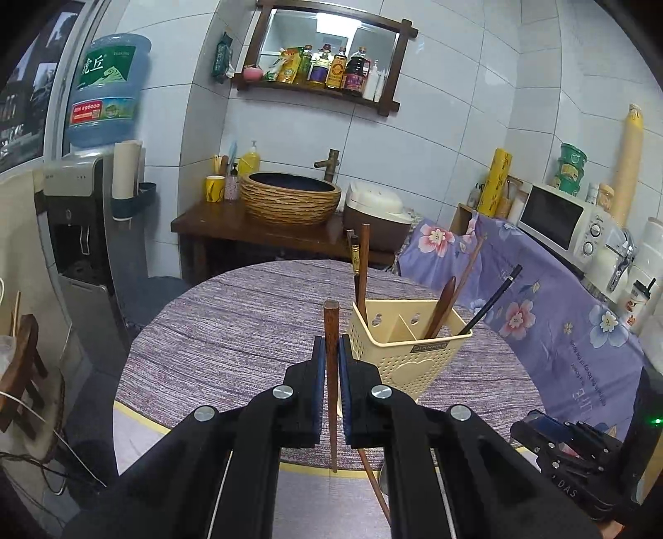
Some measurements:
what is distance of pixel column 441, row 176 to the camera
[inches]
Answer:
47.0 inches from the camera.
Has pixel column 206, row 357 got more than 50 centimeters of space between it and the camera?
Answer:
No.
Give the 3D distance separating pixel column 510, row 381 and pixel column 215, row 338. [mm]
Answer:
579 millimeters
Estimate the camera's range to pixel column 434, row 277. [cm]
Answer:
85.8 centimeters or so.
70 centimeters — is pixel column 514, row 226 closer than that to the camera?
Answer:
No.
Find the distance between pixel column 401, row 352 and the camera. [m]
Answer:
0.246 meters or so.
